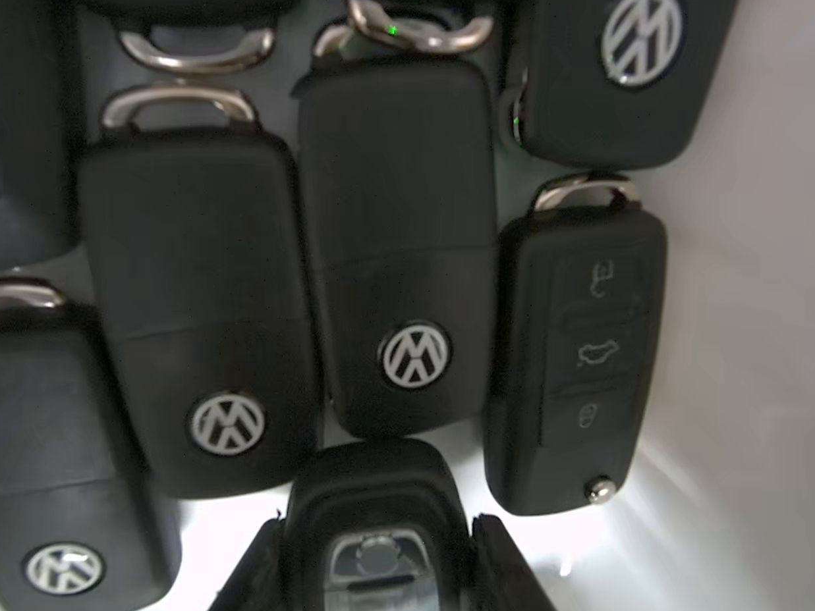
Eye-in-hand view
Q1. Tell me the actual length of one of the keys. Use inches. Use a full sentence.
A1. The true length of one of the keys, not its pixel size, is 2.3 in.

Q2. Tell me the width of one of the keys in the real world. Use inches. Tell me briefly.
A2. One of the keys has a width of 1.2 in.

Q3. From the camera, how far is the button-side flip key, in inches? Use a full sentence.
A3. From the lens, the button-side flip key is about 3.3 in away.

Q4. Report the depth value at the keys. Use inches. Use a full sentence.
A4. Seen from the camera, the keys lie at a depth of 2.7 in.

